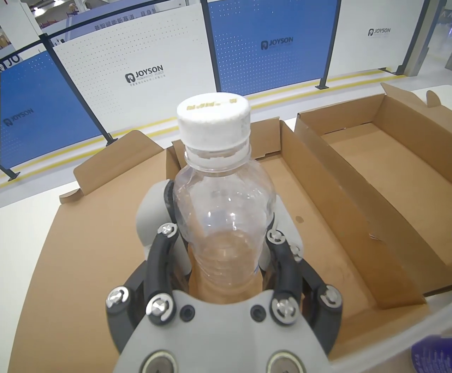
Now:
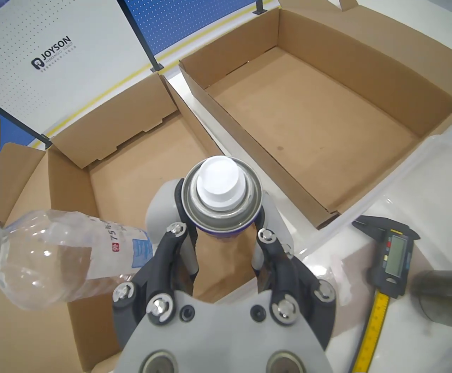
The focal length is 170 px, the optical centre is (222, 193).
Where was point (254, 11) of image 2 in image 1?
[316, 86]
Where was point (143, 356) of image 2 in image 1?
on the gripper
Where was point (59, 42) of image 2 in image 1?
[153, 68]
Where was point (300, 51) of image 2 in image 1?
[396, 132]
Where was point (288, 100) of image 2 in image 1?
[385, 170]
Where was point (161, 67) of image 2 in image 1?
hidden
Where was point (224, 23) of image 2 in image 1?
[288, 89]
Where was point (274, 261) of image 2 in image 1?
on the gripper
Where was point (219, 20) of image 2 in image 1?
[285, 86]
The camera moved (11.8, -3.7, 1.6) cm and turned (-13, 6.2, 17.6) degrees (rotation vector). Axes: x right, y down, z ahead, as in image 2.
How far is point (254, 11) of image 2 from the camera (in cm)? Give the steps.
Same point in image 1: (316, 86)
Lens distortion: too large to triangulate
Estimated depth: about 194.1 cm
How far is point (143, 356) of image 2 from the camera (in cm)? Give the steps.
Same point in image 1: it moves with the camera, so can't triangulate
Estimated depth: about 4.8 cm
